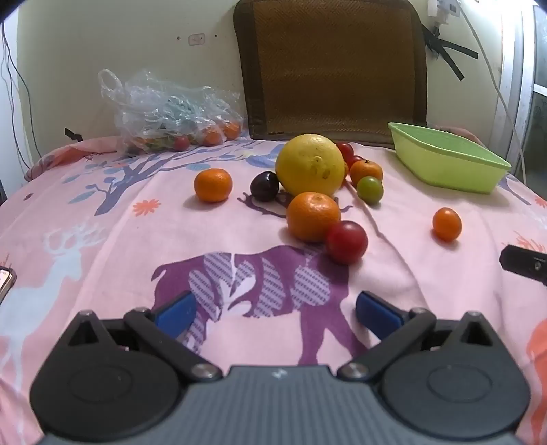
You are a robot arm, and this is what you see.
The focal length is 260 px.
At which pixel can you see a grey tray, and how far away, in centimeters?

Grey tray not visible.

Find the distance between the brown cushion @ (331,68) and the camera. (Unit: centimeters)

About 40.3 cm.

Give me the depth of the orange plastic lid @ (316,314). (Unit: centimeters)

Orange plastic lid not visible.

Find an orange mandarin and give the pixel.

(313,215)

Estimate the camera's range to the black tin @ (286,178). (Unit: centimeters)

No black tin in view.

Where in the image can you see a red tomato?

(347,241)

